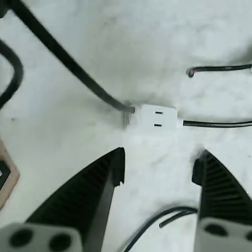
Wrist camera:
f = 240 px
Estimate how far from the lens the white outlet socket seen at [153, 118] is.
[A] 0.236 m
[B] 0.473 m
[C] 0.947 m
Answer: A
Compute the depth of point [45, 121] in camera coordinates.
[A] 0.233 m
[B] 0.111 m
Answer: A
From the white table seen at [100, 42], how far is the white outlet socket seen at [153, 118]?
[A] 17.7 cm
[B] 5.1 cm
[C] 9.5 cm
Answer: C
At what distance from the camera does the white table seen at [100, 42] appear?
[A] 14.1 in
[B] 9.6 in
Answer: B
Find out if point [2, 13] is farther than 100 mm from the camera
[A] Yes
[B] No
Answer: A
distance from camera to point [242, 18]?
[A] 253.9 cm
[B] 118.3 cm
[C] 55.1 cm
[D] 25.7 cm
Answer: D
